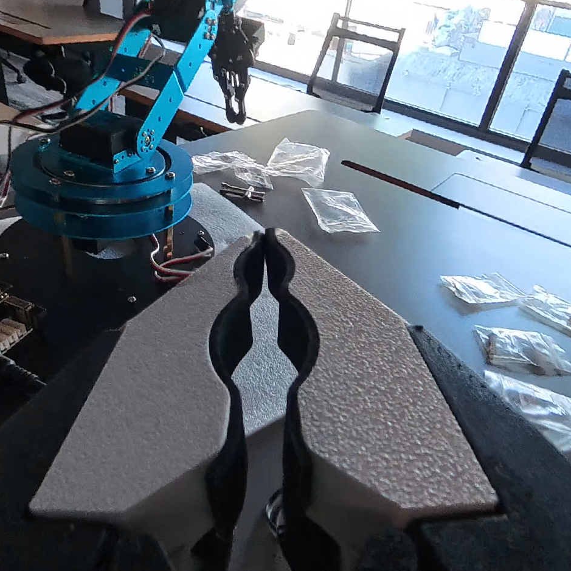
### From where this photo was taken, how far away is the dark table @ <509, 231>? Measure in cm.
Estimated at 53.0 cm.

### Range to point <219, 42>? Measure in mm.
It's roughly 458 mm from the lens.

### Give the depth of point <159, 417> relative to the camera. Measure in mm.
About 77 mm from the camera.

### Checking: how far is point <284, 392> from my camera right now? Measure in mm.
About 289 mm from the camera.

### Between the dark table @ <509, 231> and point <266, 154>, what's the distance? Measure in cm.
I'd say 29.4 cm.

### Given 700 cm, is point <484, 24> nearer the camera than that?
yes

